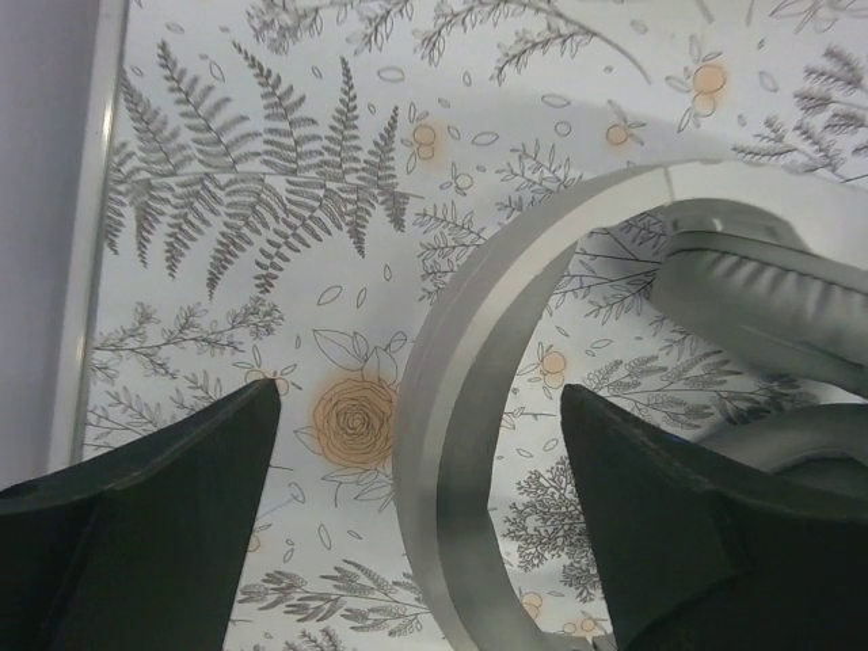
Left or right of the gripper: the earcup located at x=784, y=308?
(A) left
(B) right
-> (B) right
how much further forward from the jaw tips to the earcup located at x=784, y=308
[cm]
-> 1.7 cm.
